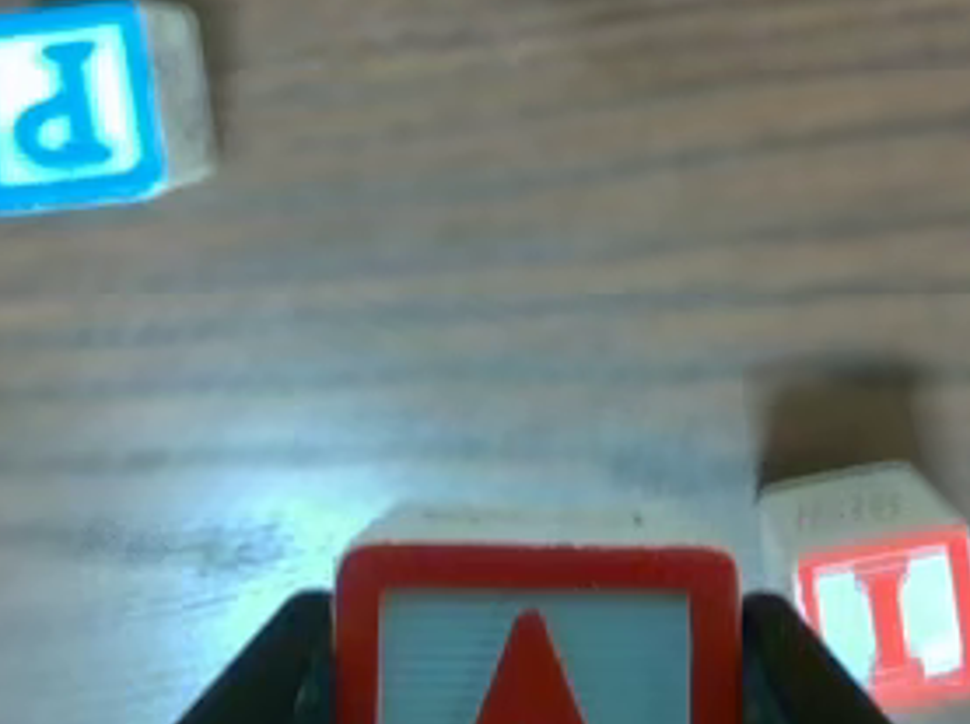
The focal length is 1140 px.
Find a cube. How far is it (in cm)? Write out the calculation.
Pixel: (78, 75)
Endpoints: (65, 3), (94, 204)
Apparent size = sqrt((94 - 65)^2 + (204 - 3)^2) = 203 px
Real size: about 3.0 cm
Distance = focal length * real size / apparent size = 1140 * 3.0 / 203 = 16.8 cm
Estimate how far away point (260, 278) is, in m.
0.207
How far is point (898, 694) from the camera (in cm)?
19.3
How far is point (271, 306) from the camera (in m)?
0.208
